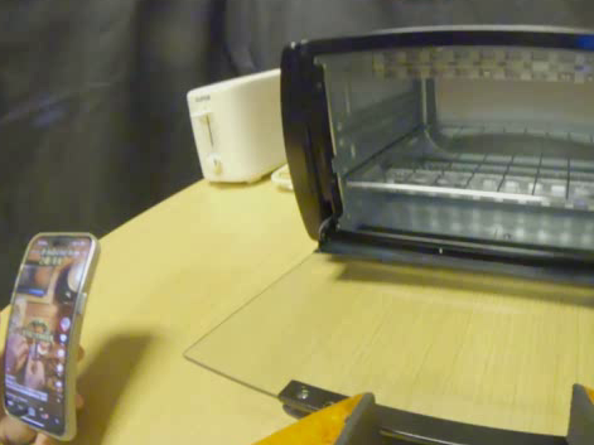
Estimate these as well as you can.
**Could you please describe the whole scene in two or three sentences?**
A toaster oven with its glass door lowered sits on a light wood-coloured table, with a white toaster behind it to the left. At the left edge, a hand holds up a smartphone with its screen lit. A dark curtain-like backdrop hangs behind the table, and orange gripper fingers show at the bottom of the view.

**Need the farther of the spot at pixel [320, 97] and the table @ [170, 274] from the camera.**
The table @ [170, 274].

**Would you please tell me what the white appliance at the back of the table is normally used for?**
It is normally used for browning slices of bread.

